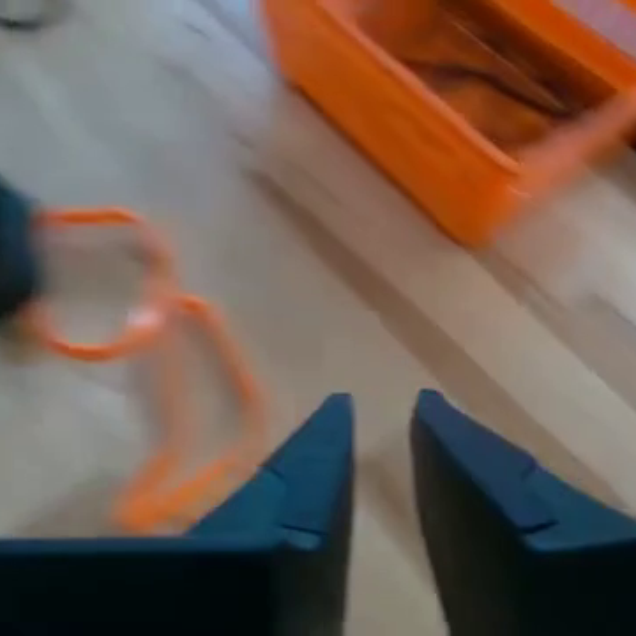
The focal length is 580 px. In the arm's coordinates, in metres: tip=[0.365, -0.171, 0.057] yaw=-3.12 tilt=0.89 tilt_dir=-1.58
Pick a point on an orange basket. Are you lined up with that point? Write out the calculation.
Orange basket: at (486, 90)
Where the gripper would land, going straight down: (361, 495)
Offset right in the picture ~ 0.057 m
Offset up in the picture ~ 0.170 m
Picture right, in the arm's axes = (cos(yaw), sin(yaw)) = (cos(-3.12), sin(-3.12)) = (-1.000, -0.022)
Picture up, in the arm's axes = (-sin(yaw), cos(yaw)) = (0.022, -1.000)
Move = offset right * picture right + offset up * picture up = 0.057 * (-1.000, -0.022) + 0.170 * (0.022, -1.000) = (-0.053, -0.171) m
Goal = tip + move = (0.365, -0.171) + (-0.053, -0.171) = (0.312, -0.342) m
Distance to move = sqrt((-0.053)**2 + (-0.171)**2) = 0.179 m
Lined up (within 0.02 m)? 0.179 >= 0.02, so no
